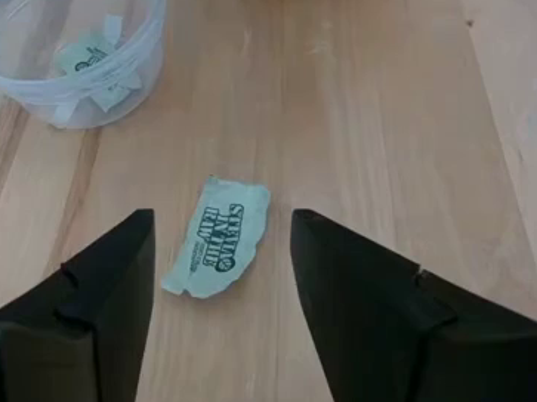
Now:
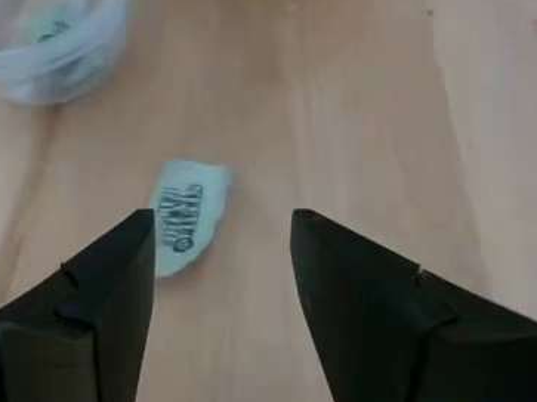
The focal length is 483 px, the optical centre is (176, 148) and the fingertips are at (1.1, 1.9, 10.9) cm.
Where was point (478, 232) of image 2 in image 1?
[528, 243]
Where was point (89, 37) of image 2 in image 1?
[125, 62]
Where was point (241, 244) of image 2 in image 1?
[283, 263]
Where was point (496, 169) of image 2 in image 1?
out of view
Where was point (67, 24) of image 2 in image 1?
[102, 51]
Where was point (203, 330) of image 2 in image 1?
[247, 350]
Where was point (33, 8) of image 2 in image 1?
[70, 36]
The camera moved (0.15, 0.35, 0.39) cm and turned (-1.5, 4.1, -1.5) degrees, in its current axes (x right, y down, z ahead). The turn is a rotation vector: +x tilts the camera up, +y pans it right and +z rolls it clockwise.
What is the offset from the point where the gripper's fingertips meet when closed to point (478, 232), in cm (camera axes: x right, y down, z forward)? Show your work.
In image 1: (528, 243)
Lens distortion: small
With the camera's turn undone = (528, 243) rotated by (1.5, -4.1, 1.5) degrees = (474, 234)
Parallax in x = 474 - 478 = -4 px, too small to triangulate
Estimated depth: about 18.6 cm
Right of the camera: about 11.8 cm
Down from the camera: about 3.3 cm
From the fingertips = (right, down, depth) - fingertips = (11.8, 3.3, 18.6) - (1.1, 1.9, 10.9) = (10.7, 1.4, 7.7) cm
If I closed now, would that point be between the fingertips? no
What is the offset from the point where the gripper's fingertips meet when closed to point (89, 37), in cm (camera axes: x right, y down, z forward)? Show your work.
In image 1: (125, 62)
Lens distortion: small
With the camera's turn undone = (125, 62) rotated by (1.5, -4.1, 1.5) degrees = (92, 46)
Parallax in y = 46 - 37 = 9 px, too small to triangulate
Estimated depth: about 21.2 cm
Right of the camera = (x - centre x) * depth / focal length = (89 - 176) * 21.2 / 483 = -3.8 cm
Down from the camera = (y - centre y) * depth / focal length = (37 - 148) * 21.2 / 483 = -4.9 cm
From the fingertips = (right, down, depth) - fingertips = (-3.8, -4.9, 21.2) - (1.1, 1.9, 10.9) = (-4.9, -6.8, 10.3) cm
If I closed now, would that point be between the fingertips? no
